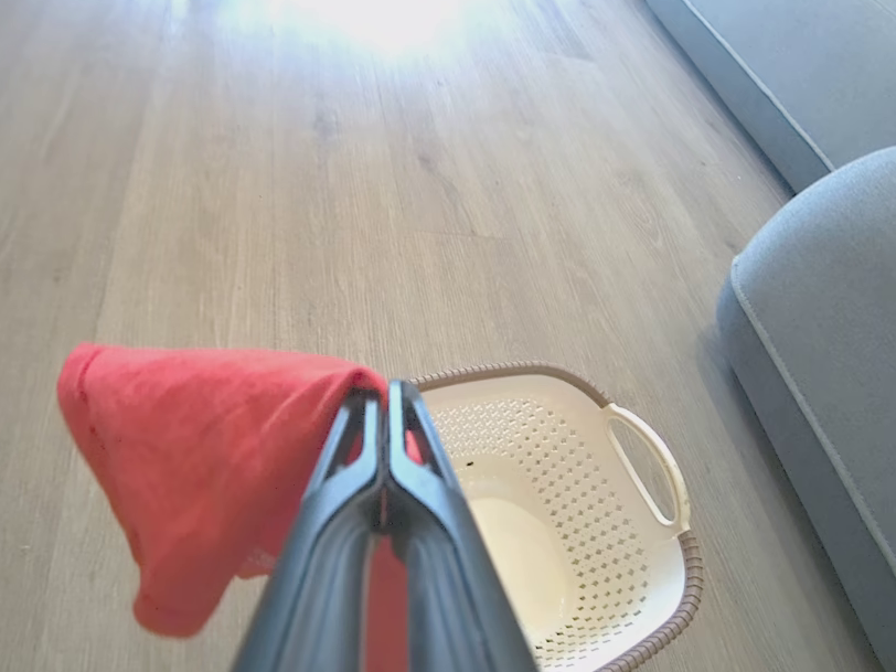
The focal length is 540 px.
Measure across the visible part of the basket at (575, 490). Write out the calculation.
Real size ≈ 23.3 cm
Opposite edges: (520, 363), (647, 658)
Size in pixels = sqrt((647 - 520)^2 + (658 - 363)^2) = 321 px
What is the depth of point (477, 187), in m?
0.862
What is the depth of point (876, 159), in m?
0.542
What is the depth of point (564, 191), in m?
0.909
